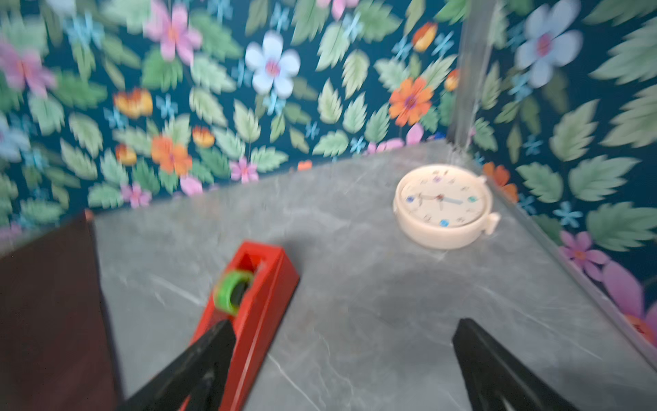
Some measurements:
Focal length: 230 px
Prompt: How far does the camera sit from the clock at pixel [442, 207]?
Response: 12.1 inches

Prompt: How much distance separates the camera from the surface at [459, 74]?
Response: 16.8 inches

Prompt: The tape dispenser at pixel [263, 285] nearer to the lens than the surface at [243, 74]? (Y/N)
Response: Y

Prompt: how far away is the surface at [330, 321] from the camera in this shot
Response: 10.4 inches

Prompt: Tell me the distance between the camera and the surface at [358, 198].
Response: 15.6 inches

Prompt: How far apart are the tape dispenser at pixel [263, 285] and the clock at pixel [442, 207] in real space, point to point?
Response: 9.4 inches

Prompt: Who's closer to the camera, the surface at [251, 268] or the surface at [184, 274]?
Response: the surface at [251, 268]

Prompt: Quick one: depth of the surface at [501, 312]?
Response: 9.5 inches

